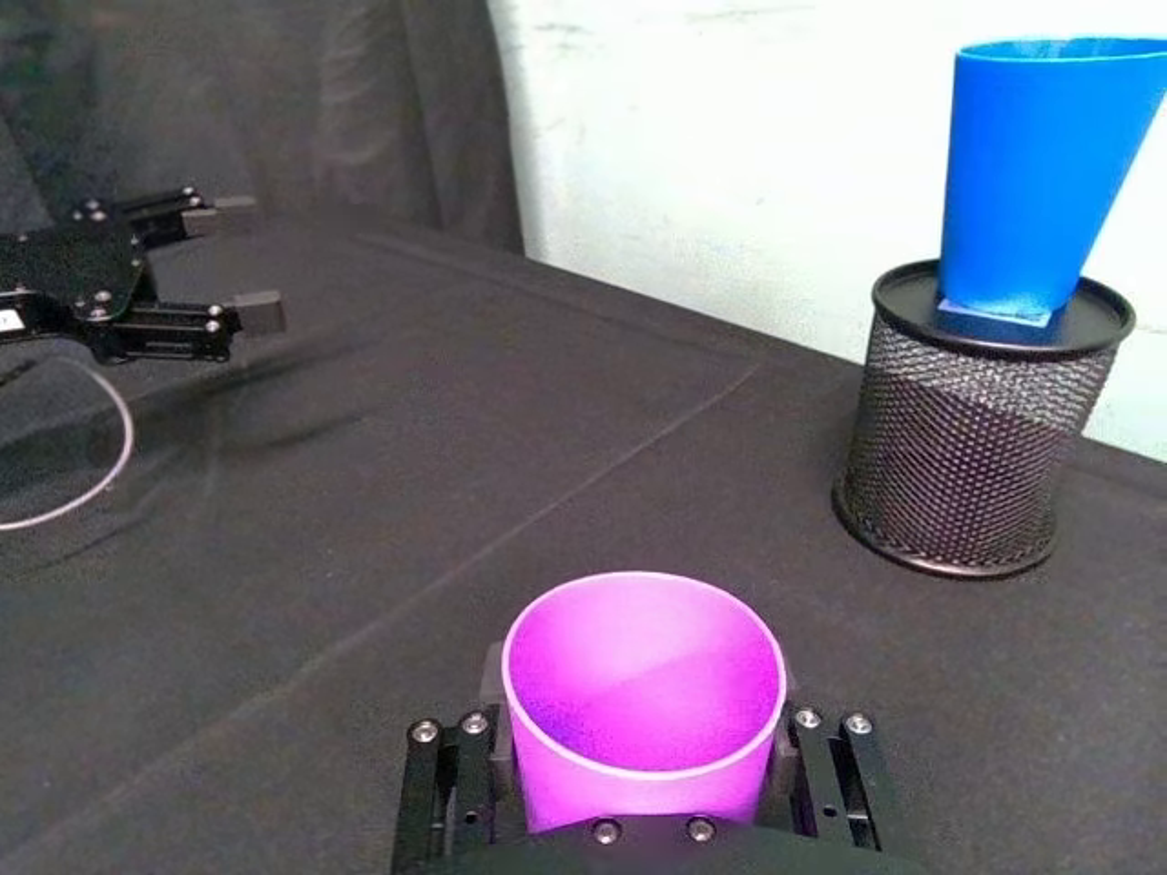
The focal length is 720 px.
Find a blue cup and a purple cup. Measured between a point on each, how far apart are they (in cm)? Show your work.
Blue cup: pixel (1051, 113), depth ≈ 21.0 cm
Purple cup: pixel (646, 679), depth ≈ 16.3 cm
Offset in the image plane ≈ 19.5 cm
Depth offset = 21.0 - 16.3 = 4.7 cm
Distance = √(offset in the image plane² + depth offset²) = √(19.5² + 4.7²) = 20.1 cm
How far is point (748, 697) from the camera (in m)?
0.152
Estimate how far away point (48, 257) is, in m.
0.300
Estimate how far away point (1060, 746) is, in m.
0.215
